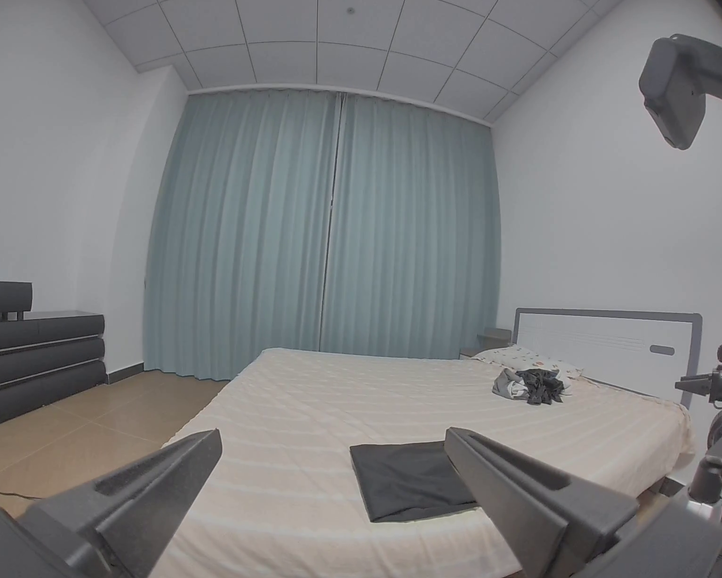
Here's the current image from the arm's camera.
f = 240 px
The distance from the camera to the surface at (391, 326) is 2.093 meters.
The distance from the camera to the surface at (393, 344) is 2.085 meters.
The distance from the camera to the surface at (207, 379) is 1.795 meters.
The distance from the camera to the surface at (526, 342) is 1.803 meters.
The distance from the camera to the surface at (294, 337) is 1.945 meters.
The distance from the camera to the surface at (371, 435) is 0.572 meters.
